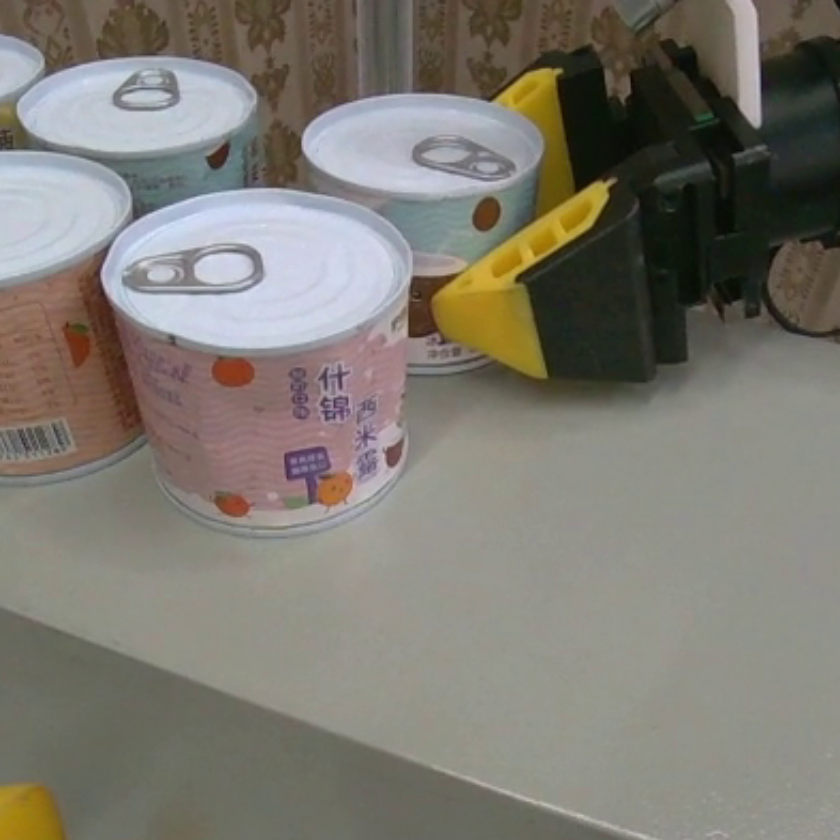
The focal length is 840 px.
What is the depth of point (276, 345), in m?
0.18
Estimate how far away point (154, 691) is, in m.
0.20
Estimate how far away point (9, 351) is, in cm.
20.5
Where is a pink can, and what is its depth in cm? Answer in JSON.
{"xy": [259, 353], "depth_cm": 18.3}
